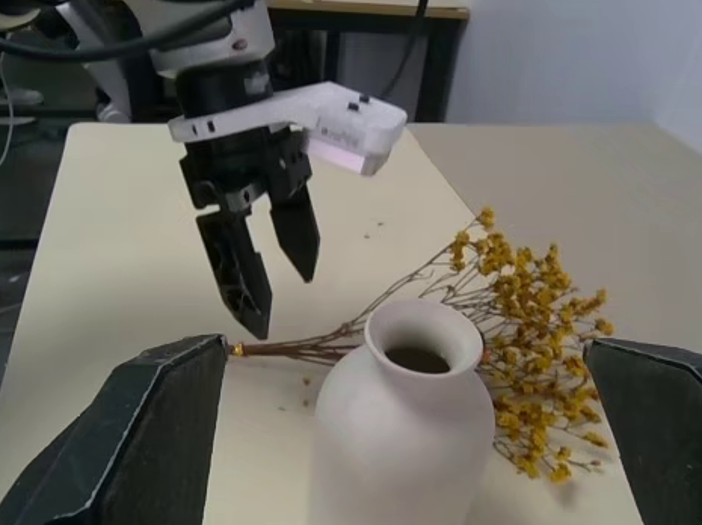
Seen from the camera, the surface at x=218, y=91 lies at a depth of 29.5 centimetres.
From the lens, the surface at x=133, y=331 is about 40.9 centimetres away.
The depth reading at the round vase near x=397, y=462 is 23.1 centimetres.
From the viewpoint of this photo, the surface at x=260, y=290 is 33.7 centimetres away.
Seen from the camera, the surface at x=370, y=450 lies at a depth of 23.5 centimetres.
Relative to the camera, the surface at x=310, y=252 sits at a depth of 37.1 centimetres.
